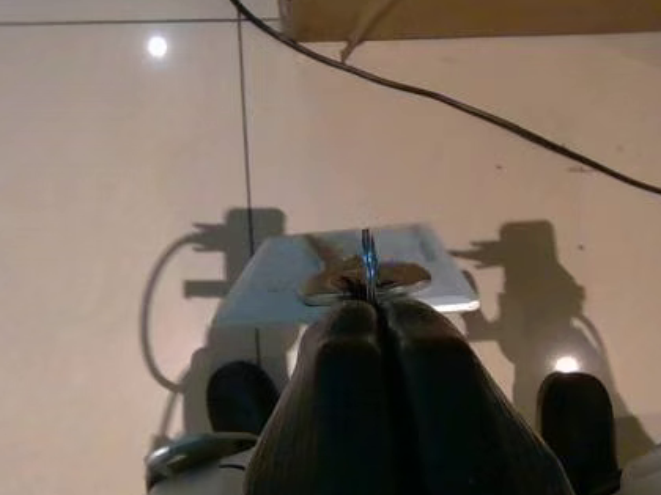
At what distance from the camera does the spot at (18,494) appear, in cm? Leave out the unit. 57
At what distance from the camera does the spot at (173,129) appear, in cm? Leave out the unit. 63
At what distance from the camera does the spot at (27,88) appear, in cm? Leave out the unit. 61
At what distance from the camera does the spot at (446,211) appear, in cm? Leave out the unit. 65
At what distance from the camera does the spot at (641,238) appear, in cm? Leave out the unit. 68
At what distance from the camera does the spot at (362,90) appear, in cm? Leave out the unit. 65
